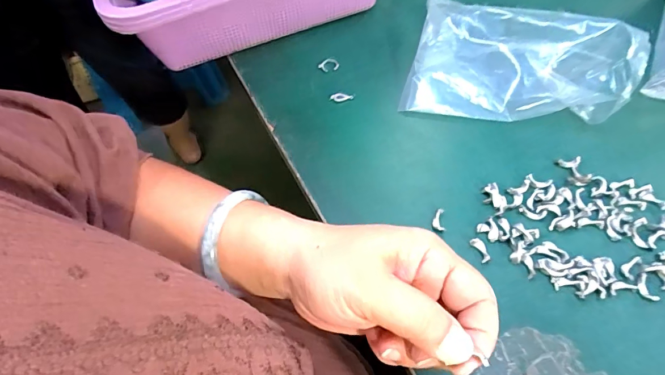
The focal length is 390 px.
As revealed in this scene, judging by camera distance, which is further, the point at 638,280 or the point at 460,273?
the point at 638,280

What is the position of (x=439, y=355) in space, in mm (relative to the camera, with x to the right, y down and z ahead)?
(47, 74, 174)

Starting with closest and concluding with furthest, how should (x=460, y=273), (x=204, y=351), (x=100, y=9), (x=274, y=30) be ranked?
1. (x=204, y=351)
2. (x=460, y=273)
3. (x=100, y=9)
4. (x=274, y=30)

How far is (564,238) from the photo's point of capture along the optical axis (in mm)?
287

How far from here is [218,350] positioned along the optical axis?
166 mm

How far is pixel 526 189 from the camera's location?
12.31 inches

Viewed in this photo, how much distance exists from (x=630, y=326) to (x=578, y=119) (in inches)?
6.93

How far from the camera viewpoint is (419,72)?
38.3 centimetres

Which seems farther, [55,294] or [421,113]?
[421,113]

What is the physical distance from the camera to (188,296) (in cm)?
17.6

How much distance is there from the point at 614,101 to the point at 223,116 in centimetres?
118.1

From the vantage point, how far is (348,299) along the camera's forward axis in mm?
177

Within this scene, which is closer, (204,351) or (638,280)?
(204,351)

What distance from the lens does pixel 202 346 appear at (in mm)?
162

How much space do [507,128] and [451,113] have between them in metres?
0.050

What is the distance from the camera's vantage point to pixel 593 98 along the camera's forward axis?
12.52 inches

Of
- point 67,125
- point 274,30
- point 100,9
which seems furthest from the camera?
point 274,30

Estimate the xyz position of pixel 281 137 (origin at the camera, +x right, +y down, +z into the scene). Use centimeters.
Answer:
(-4.7, -4.5, 35.6)

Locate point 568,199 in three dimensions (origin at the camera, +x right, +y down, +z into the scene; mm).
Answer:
(183, 9, 304)

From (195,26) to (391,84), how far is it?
0.632ft

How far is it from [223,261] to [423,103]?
23.6 cm

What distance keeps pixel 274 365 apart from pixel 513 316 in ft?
0.545

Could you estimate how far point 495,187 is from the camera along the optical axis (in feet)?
1.026
